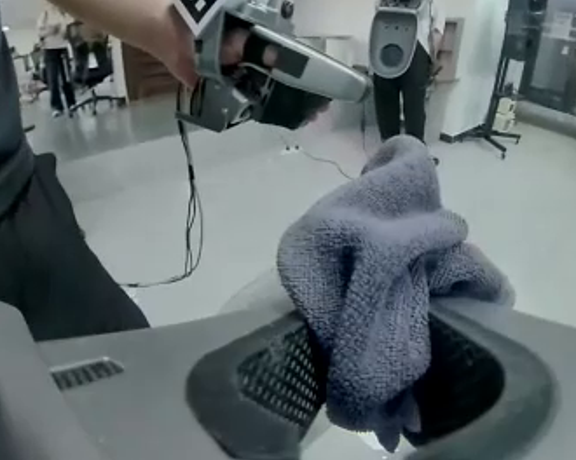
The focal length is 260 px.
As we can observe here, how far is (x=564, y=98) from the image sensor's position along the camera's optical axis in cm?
237.4

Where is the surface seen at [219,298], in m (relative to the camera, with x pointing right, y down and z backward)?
(-0.322, 0.320, -1.302)

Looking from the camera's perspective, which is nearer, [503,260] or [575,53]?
[503,260]

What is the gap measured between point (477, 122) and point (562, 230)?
2.074 meters

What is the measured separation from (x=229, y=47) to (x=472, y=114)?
3331 millimetres

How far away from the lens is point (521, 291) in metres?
0.981

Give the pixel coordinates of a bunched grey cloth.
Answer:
(372, 283)

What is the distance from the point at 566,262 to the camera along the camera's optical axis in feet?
3.285

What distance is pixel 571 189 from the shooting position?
4.834 feet

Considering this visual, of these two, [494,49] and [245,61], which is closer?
[245,61]

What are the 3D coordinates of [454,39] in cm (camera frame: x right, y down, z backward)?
(150.8, -180.1, -173.3)

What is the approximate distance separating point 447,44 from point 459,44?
0.140 metres

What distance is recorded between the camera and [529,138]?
2422 millimetres

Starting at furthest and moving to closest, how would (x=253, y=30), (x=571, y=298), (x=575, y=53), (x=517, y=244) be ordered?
(x=575, y=53), (x=517, y=244), (x=571, y=298), (x=253, y=30)

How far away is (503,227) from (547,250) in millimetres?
314

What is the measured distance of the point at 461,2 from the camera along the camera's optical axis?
1543 mm

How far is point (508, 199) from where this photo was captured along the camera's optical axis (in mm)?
1537

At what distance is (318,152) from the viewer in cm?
241.6
